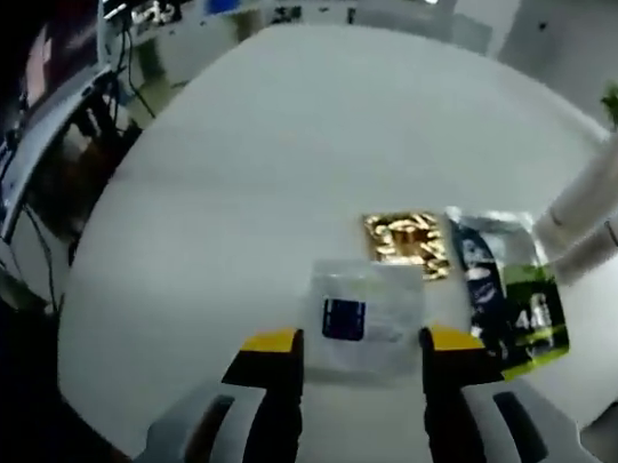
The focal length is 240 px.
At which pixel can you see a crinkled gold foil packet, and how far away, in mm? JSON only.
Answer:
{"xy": [406, 240], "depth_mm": 182}

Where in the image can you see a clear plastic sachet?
(360,317)

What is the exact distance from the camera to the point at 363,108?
0.290 meters

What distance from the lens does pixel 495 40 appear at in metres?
1.349

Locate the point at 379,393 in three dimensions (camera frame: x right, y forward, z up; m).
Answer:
(0.040, 0.125, -0.104)

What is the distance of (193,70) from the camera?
189.2 cm

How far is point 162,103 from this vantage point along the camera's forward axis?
181.5 cm

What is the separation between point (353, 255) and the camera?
0.585 ft

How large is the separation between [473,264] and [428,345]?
0.394 ft

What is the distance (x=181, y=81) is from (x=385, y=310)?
290.8 centimetres

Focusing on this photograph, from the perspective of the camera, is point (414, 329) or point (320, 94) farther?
point (320, 94)

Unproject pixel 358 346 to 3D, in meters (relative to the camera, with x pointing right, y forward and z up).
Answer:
(0.024, 0.116, -0.061)

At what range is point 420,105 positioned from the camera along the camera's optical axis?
299 mm

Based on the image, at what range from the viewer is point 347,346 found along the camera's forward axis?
117 millimetres

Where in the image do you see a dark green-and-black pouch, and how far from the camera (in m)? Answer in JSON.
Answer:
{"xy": [502, 302], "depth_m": 0.141}

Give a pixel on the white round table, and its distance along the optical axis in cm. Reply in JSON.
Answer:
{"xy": [274, 162], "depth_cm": 23.6}

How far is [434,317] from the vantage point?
0.148 meters

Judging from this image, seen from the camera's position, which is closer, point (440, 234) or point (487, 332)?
point (487, 332)

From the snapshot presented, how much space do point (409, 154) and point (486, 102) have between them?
0.992 feet

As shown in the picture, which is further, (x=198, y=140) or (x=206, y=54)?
(x=206, y=54)

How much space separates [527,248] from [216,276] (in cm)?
28.0
